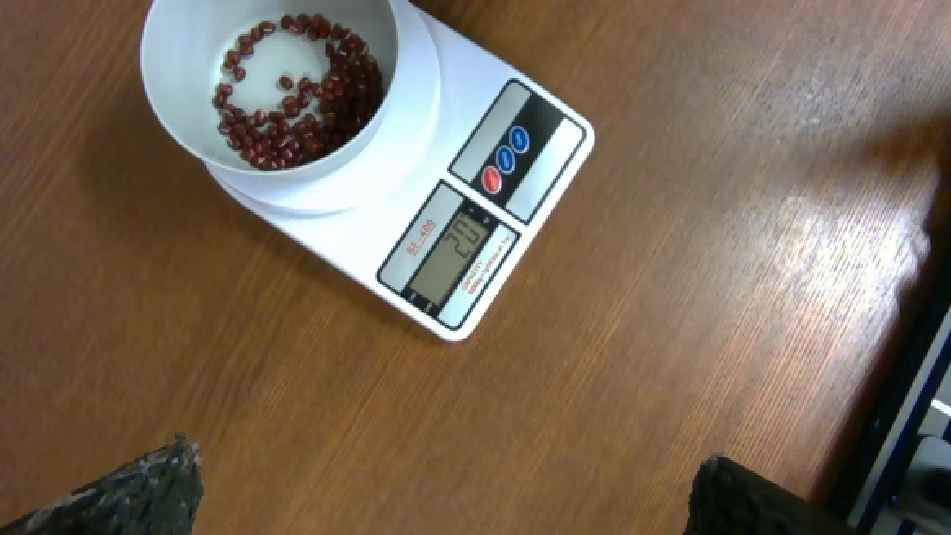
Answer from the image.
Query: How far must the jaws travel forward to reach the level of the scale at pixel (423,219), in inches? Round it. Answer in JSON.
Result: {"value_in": 8}
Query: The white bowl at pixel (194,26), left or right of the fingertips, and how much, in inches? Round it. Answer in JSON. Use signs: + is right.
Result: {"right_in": -5}
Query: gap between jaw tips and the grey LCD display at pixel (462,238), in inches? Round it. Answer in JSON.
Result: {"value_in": 8}
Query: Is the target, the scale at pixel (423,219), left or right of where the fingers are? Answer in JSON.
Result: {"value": "left"}
